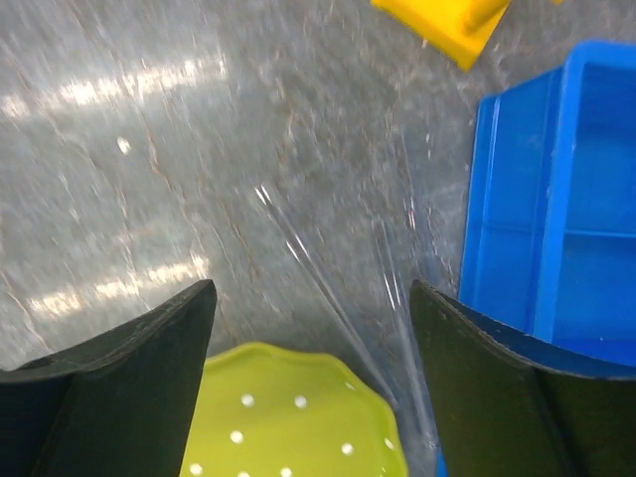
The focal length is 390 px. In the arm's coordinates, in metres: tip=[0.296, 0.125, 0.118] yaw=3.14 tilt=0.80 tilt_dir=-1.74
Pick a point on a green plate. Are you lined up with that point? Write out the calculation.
Green plate: pixel (288, 417)
Where the gripper would land if lowered vertically: (284, 258)
Gap right in the image ≈ 0.001 m
Gap up in the image ≈ -0.106 m
Image right, in the arm's axes = (cos(yaw), sin(yaw)) = (cos(3.14), sin(3.14)) = (-1.000, 0.002)
Image up, in the arm's axes = (-sin(yaw), cos(yaw)) = (-0.002, -1.000)
Move = gap right × image right + gap up × image up = 0.001 × (-1.000, 0.002) + (-0.106) × (-0.002, -1.000) = (-0.001, 0.106) m
Target = tip + move = (0.296, 0.125) + (-0.001, 0.106) = (0.295, 0.231) m
Distance to move = √((-0.001)² + 0.106²) = 0.106 m
Lined up (within 0.02 m)? 0.106 ≥ 0.02, so no
